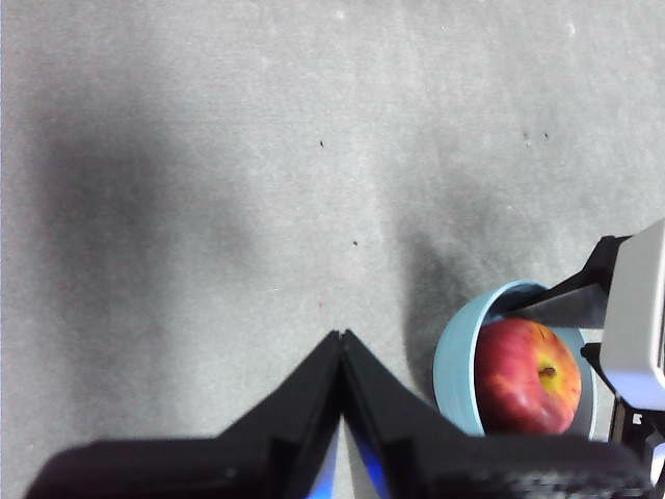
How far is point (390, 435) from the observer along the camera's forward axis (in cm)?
7.8

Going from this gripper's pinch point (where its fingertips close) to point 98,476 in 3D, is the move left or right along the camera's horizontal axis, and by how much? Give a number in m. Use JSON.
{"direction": "left", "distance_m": 0.028}

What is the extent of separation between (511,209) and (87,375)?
0.319 m

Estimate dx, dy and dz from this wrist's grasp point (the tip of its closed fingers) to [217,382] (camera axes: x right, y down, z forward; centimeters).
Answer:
(-7.1, 4.5, 14.6)

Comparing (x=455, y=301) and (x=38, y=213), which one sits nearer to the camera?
(x=38, y=213)

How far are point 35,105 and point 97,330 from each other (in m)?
0.130

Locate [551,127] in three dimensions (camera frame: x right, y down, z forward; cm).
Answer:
(18.8, -10.9, 42.2)

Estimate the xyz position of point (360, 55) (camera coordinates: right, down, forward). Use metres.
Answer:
(0.015, -0.147, 0.357)

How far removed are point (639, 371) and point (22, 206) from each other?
0.303 meters

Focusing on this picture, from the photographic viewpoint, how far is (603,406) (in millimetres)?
379

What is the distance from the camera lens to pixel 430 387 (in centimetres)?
32.2

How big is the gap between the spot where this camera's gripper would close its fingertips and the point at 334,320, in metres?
0.182

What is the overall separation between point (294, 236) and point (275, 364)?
0.267 feet

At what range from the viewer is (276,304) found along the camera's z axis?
29.2cm

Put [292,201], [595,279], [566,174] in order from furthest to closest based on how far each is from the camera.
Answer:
[566,174] → [292,201] → [595,279]

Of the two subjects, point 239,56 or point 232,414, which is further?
point 239,56

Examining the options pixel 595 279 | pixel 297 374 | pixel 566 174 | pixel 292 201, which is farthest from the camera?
pixel 566 174

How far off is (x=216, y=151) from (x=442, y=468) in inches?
10.81

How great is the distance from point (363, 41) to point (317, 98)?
0.067m

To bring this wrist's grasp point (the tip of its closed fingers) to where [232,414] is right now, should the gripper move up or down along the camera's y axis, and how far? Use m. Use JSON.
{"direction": "down", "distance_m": 0.064}

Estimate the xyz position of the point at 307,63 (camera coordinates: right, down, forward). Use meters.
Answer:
(-0.024, -0.133, 0.337)

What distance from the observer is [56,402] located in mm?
238

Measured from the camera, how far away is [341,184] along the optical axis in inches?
12.90

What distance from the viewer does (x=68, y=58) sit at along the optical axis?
0.275m

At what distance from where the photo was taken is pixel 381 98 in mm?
357

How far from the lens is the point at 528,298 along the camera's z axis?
1.009ft

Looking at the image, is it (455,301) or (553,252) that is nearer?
(455,301)
